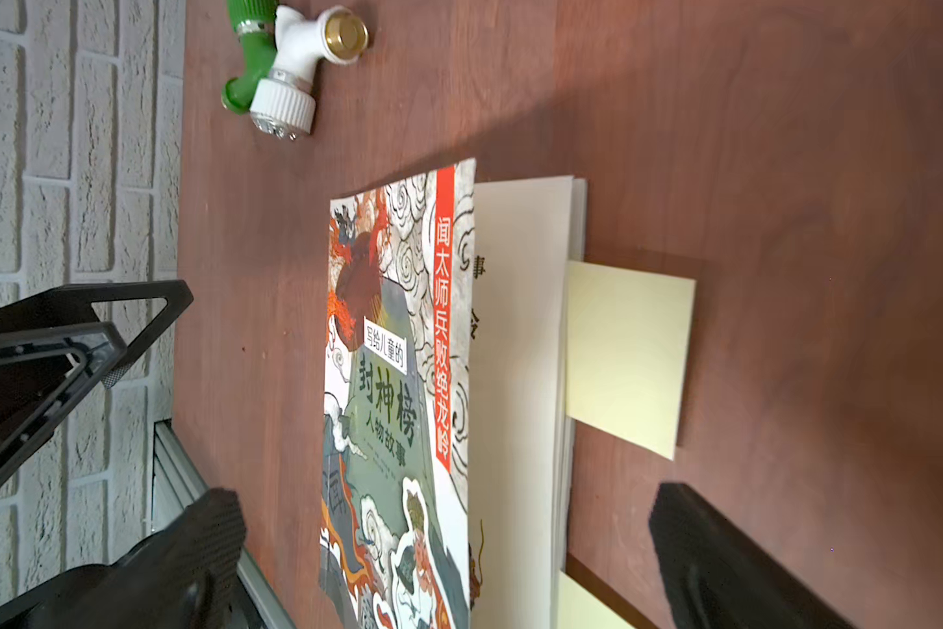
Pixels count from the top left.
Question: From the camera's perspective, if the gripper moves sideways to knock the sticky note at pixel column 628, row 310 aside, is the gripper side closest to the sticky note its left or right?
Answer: right

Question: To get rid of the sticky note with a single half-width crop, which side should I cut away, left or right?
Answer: right

